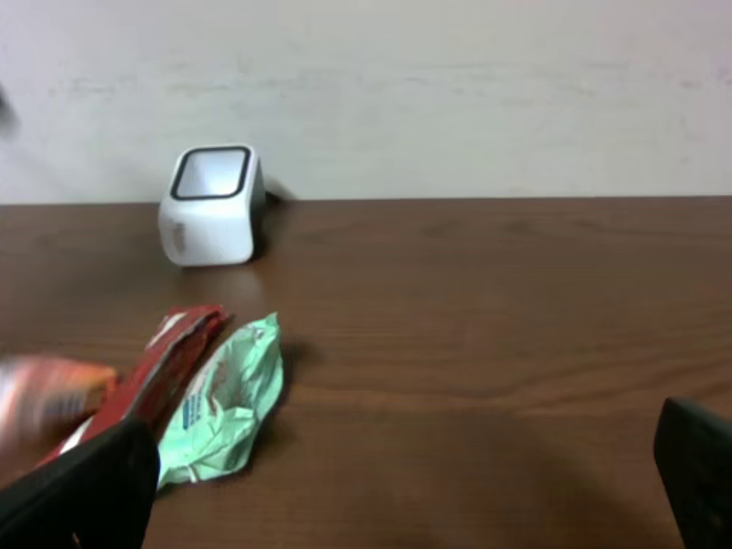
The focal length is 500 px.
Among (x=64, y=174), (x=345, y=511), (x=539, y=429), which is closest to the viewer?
(x=345, y=511)

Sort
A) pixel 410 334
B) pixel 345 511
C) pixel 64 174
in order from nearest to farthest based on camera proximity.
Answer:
pixel 345 511 → pixel 410 334 → pixel 64 174

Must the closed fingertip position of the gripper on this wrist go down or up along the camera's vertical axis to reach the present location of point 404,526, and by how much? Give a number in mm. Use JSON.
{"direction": "down", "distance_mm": 95}

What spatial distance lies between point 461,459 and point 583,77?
42.5 cm

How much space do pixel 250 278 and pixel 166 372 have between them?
0.517 ft

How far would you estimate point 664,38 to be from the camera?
18.80 inches

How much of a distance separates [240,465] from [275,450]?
26 millimetres

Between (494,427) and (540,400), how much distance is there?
39 mm

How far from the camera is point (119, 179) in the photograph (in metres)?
0.647

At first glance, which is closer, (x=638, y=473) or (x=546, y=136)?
(x=638, y=473)

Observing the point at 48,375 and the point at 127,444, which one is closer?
the point at 127,444

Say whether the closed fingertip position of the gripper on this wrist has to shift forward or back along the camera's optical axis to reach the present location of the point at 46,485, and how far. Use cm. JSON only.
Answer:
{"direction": "back", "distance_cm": 2.5}

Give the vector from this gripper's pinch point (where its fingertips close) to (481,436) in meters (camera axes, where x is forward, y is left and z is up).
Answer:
(0.200, -0.064, -0.063)

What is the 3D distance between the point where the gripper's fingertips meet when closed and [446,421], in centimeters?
22.5

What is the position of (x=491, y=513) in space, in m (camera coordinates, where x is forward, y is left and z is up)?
(0.253, -0.066, -0.124)

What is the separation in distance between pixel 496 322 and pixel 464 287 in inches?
2.19

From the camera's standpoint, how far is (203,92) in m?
0.571

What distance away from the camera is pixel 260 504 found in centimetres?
27.1

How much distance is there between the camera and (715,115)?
50.8 cm

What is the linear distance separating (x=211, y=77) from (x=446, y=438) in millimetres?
470

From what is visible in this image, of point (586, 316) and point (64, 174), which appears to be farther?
point (64, 174)

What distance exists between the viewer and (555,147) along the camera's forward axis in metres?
0.550

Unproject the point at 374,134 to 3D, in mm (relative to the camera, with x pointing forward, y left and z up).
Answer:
(570, -11, 161)

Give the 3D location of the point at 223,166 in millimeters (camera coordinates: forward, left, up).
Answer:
(513, 144, 110)

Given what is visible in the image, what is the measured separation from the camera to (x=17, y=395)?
0.305m

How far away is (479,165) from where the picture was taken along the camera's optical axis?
22.54 inches

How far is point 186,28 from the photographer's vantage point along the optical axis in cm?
53.6
